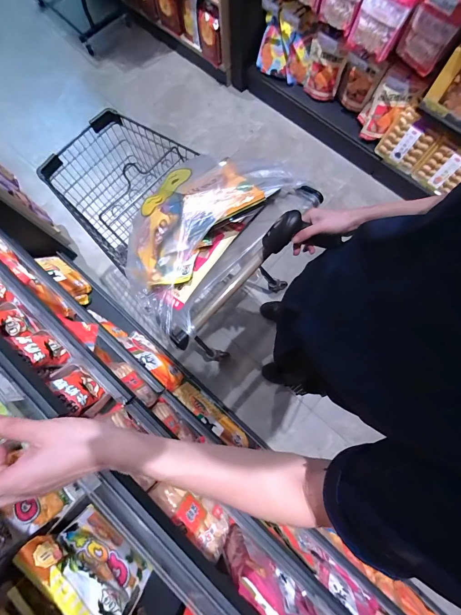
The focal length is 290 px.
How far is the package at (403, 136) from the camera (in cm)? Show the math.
Opposite edges: (421, 116), (384, 161)
Actual size ≈ 29.3 cm
Apparent size = sqrt((421 - 384)^2 + (161 - 116)^2) = 58 px
Depth = focal length * actual size / apparent size = 290 * 29.3 / 58 = 146.5 cm
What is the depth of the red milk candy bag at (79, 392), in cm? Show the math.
Opposite edges: (56, 372), (89, 408)
Actual size ≈ 9.8 cm
Apparent size = sqrt((89 - 56)^2 + (408 - 372)^2) = 49 px
Depth = focal length * actual size / apparent size = 290 * 9.8 / 49 = 58.0 cm
